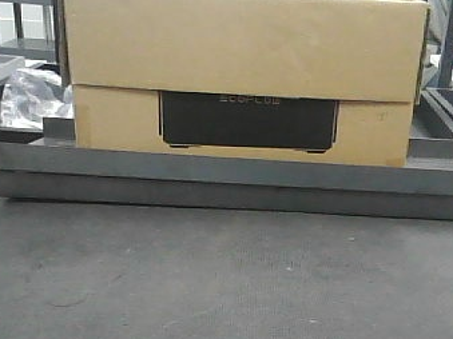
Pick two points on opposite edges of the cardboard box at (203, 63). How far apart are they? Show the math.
True size ≈ 45.6 cm
Opposite edges: (68, 55), (419, 78)
Size in the image = √((419 - 68)² + (78 - 55)²) = 352 px
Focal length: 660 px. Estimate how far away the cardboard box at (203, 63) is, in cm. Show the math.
Distance from the camera = focal length × true size / size in the image = 660 × 45.6 / 352 = 85.5 cm
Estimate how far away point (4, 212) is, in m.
0.886
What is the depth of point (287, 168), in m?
0.902
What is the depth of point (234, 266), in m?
0.786
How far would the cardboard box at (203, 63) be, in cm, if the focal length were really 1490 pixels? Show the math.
Distance from the camera = focal length × true size / size in the image = 1490 × 45.6 / 352 = 193.0 cm
